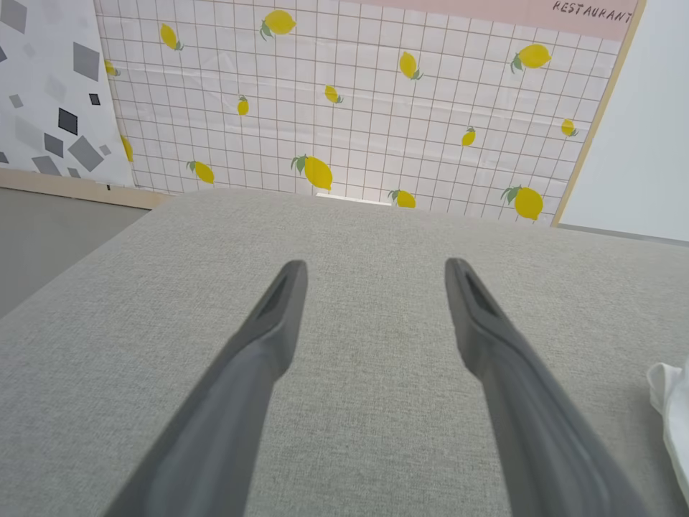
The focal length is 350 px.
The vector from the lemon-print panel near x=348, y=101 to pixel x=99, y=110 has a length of 68.7 cm.
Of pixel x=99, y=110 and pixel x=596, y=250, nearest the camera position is pixel x=596, y=250.
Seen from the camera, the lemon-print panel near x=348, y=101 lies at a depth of 85.6 cm.
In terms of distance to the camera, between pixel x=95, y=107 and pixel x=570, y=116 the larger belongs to pixel x=95, y=107.
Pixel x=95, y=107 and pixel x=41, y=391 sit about 100.8 cm from each other.
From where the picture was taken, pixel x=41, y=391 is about 22.4 cm away.
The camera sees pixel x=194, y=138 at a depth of 96.8 cm.
